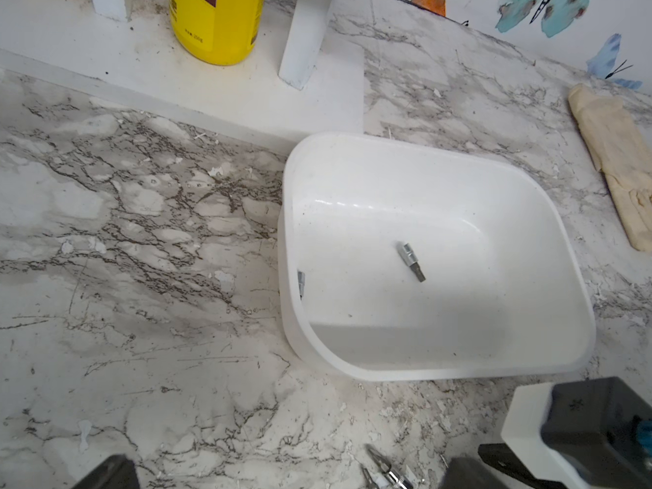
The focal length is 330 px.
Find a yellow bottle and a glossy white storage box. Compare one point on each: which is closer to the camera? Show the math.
Yellow bottle: at (214, 12), depth ~ 24.3 cm
Glossy white storage box: at (499, 311), depth ~ 30.9 cm
Compare the depths: 24.3 < 30.9
Answer: yellow bottle
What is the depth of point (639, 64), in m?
0.53
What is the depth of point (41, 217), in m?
0.22
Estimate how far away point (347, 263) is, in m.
0.28
